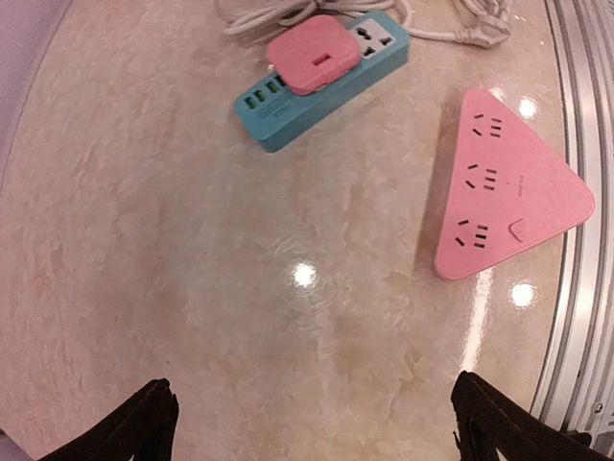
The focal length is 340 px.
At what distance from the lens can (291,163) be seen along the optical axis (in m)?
0.280

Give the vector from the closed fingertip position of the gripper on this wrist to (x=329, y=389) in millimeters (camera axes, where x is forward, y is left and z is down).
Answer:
(160, -16, 77)

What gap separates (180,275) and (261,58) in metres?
0.218

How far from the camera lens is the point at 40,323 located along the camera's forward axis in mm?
321

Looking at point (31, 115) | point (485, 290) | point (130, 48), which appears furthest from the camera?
point (31, 115)

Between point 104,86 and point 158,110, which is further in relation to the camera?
point 104,86

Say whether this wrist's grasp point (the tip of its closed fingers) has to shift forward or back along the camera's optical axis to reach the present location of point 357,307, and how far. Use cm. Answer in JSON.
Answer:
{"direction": "forward", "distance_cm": 16.3}

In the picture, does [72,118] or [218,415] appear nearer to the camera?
[218,415]

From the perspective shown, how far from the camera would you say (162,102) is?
31.4cm

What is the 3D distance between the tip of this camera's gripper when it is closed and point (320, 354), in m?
0.171

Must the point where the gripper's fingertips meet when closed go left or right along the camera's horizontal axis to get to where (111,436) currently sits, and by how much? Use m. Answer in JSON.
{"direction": "left", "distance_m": 0.047}

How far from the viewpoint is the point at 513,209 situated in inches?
8.15

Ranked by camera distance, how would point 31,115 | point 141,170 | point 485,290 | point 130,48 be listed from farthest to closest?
point 31,115
point 130,48
point 141,170
point 485,290

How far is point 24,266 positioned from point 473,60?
56.9cm

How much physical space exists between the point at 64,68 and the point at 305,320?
1.558 ft

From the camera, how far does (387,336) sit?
251 millimetres

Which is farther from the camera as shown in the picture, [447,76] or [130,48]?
[130,48]

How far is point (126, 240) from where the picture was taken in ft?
0.996

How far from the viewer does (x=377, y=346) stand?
0.825 ft

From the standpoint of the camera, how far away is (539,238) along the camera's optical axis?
0.197 m

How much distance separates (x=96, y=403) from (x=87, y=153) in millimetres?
286

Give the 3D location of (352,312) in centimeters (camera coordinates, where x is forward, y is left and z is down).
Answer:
(25.8, -3.5, 6.3)

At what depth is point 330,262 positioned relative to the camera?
26.5 centimetres

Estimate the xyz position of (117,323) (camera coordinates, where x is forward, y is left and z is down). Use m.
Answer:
(0.297, 0.192, 0.093)

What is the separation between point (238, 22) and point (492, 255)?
0.288 metres

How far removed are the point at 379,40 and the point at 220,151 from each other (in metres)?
0.170

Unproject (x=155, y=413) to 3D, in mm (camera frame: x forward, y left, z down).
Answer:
(82, 44, 53)
